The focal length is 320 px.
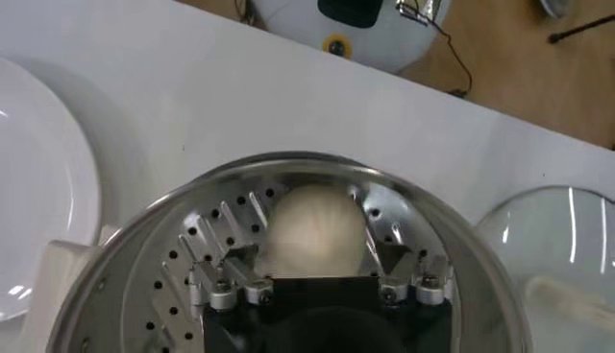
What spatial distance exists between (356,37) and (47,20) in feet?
2.330

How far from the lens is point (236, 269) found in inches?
6.52

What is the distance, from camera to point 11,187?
369 millimetres

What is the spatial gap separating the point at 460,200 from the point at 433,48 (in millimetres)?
990

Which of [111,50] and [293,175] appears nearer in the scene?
[293,175]

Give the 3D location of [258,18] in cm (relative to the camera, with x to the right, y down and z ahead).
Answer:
(-13.7, -44.2, 85.2)

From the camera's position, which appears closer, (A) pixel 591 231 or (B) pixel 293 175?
(B) pixel 293 175

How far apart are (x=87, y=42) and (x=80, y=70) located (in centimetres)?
3.3

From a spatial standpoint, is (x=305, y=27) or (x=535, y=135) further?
(x=305, y=27)

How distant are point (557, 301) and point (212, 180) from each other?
417 millimetres

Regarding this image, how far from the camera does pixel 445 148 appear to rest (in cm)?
40.7

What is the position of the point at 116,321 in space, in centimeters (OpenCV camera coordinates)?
(-14.7, 10.6, 23.8)

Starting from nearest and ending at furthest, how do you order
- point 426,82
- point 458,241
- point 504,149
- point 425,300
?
point 425,300 < point 458,241 < point 504,149 < point 426,82

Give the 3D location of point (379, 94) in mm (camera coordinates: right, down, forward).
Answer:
(86, -109, 393)

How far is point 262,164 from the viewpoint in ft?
0.692

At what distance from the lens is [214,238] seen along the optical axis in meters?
0.250

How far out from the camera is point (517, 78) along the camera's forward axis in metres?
1.249

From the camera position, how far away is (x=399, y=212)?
9.99 inches

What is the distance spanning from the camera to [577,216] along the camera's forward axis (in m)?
0.427

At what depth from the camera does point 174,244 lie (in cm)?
24.8

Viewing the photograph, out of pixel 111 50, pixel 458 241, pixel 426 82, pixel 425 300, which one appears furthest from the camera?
pixel 426 82

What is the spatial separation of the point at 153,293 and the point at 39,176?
243 millimetres

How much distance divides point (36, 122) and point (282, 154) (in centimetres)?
33.2
